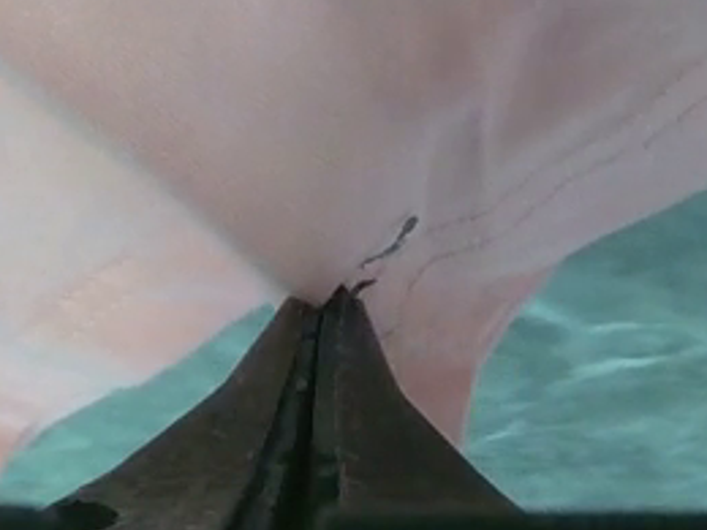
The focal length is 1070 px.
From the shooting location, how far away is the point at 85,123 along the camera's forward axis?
0.528 feet

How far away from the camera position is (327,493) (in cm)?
8.3

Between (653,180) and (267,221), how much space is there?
0.220 feet

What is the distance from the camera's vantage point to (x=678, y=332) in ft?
0.749

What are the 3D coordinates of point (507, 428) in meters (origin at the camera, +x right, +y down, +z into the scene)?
(0.036, 0.038, 0.255)

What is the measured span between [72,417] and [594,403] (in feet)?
0.382

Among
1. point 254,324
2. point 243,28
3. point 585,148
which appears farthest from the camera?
point 254,324

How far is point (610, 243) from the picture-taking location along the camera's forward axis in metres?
0.200

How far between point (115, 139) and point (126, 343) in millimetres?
54

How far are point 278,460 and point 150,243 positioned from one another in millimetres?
99

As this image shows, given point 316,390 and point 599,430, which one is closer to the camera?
point 316,390

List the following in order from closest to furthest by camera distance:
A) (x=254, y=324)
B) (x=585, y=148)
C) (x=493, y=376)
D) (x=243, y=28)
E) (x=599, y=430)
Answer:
1. (x=243, y=28)
2. (x=585, y=148)
3. (x=254, y=324)
4. (x=493, y=376)
5. (x=599, y=430)

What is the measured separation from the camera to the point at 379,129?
163mm

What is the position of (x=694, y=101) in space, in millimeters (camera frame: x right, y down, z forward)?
(55, -26, 169)

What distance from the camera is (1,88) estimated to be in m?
0.154

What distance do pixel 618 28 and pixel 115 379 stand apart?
11.9 centimetres

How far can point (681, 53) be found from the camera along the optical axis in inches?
6.29

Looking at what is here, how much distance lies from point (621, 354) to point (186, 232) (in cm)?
10.3

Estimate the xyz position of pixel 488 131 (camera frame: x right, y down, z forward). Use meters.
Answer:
(0.021, -0.021, 0.167)

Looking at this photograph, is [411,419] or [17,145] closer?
[411,419]

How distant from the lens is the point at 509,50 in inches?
6.17

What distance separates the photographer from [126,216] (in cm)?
17.8
